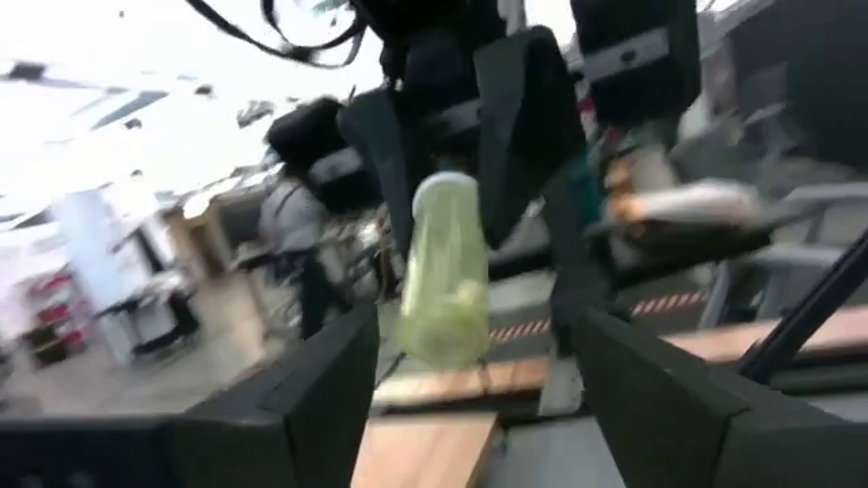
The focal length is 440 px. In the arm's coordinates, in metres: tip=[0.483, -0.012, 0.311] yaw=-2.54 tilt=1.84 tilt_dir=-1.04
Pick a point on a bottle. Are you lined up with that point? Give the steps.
Bottle: pixel (448, 285)
Going straight down, the gripper lands at: (478, 324)
Gap right in the picture ≈ -0.005 m
Gap up in the picture ≈ 0.007 m
Picture right, in the arm's axes = (cos(yaw), sin(yaw)) = (cos(-2.54), sin(-2.54)) = (-0.824, -0.566)
Picture up, in the arm's axes = (-sin(yaw), cos(yaw)) = (0.566, -0.824)
Move = gap right × picture right + gap up × picture up = -0.005 × (-0.824, -0.566) + 0.007 × (0.566, -0.824) = (0.008, -0.003) m
Goal = tip + move = (0.483, -0.012) + (0.008, -0.003) = (0.491, -0.015) m
Length of the move = √(0.008² + (-0.003)²) = 0.009 m
Lined up (within 0.02 m)? 0.009 < 0.02, so yes
